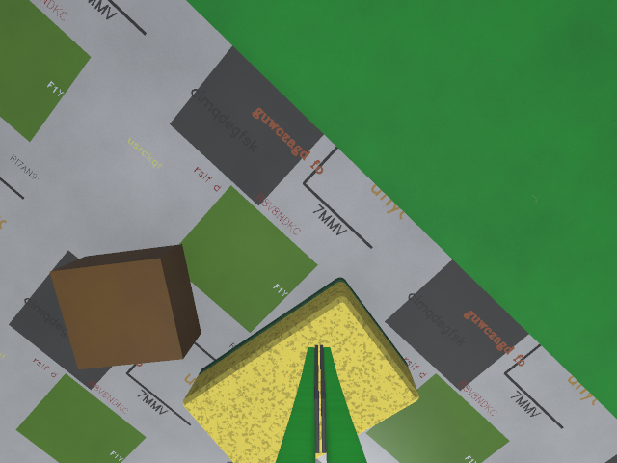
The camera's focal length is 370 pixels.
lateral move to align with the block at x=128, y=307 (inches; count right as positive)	-4
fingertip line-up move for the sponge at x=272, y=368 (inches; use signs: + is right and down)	[-1, 1]
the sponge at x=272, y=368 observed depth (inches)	7
